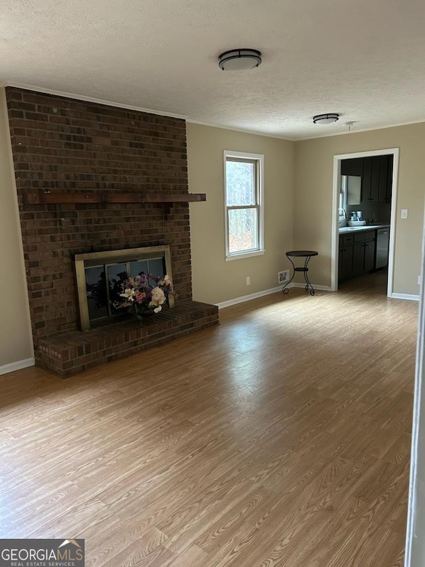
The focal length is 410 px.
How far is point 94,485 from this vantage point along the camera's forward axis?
2096mm

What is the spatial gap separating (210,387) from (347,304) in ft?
10.6

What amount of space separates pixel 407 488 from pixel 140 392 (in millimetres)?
1901

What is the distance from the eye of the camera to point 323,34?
252 cm

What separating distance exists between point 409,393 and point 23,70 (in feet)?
12.2

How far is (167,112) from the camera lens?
4535mm

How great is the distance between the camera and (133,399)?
3.04 m

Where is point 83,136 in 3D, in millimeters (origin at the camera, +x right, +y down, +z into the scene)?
(-1222, -1388, 3879)

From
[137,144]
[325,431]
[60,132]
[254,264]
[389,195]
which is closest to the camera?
[325,431]

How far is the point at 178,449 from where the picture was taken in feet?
7.82

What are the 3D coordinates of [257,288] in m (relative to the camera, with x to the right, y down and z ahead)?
(0.69, 0.08, 6.34)

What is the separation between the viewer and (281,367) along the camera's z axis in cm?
356

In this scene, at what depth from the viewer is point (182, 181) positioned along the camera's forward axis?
492cm

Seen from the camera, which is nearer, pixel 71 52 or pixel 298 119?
pixel 71 52

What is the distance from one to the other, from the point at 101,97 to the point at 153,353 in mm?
2468

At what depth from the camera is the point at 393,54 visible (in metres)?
2.89

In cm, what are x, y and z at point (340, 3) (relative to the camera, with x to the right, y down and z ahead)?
(66, -145, 213)

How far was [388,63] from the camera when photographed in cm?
308

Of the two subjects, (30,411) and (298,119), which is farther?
(298,119)

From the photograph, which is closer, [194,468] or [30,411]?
[194,468]

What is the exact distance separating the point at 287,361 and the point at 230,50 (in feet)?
8.24

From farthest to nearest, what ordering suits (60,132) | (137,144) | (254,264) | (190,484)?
1. (254,264)
2. (137,144)
3. (60,132)
4. (190,484)

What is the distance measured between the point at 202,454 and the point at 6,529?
1006mm
